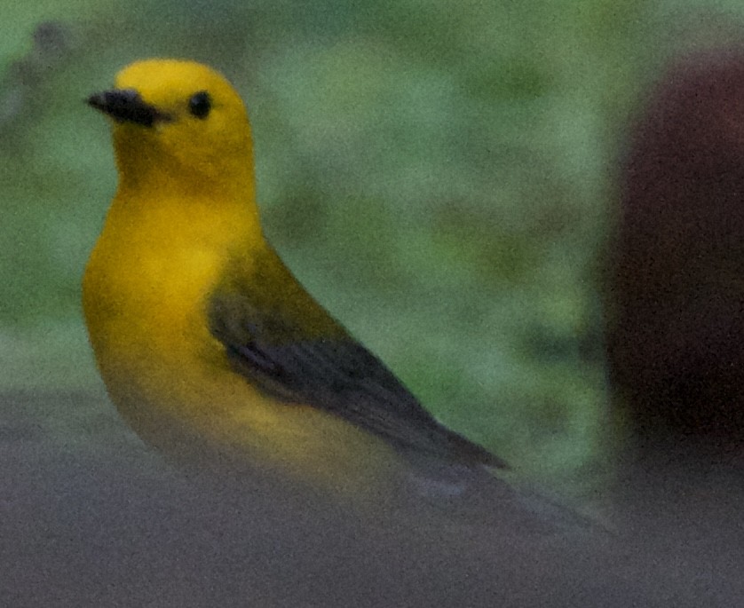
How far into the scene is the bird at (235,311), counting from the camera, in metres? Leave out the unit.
0.281

